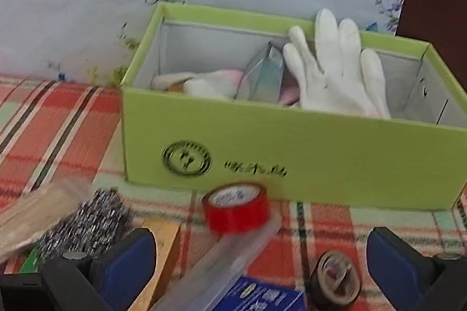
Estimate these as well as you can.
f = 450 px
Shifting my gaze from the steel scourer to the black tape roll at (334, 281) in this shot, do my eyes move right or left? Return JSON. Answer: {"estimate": "right"}
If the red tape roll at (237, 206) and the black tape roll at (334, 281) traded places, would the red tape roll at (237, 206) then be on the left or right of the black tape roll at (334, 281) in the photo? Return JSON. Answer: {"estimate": "right"}
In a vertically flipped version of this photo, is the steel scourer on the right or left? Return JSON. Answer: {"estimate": "left"}
